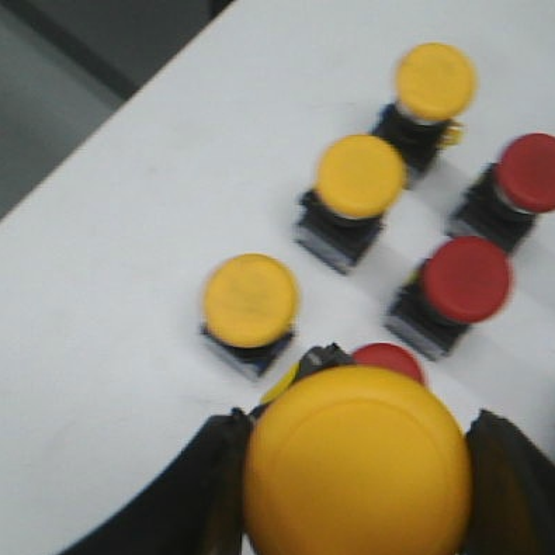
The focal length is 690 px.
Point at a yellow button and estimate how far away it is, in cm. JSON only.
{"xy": [358, 474], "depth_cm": 11.3}
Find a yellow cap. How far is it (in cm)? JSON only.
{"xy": [361, 174], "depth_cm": 28.8}
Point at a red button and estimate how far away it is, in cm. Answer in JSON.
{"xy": [536, 172], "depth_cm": 30.1}
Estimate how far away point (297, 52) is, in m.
0.387
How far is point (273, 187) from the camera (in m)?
0.362
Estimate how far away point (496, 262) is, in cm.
28.6
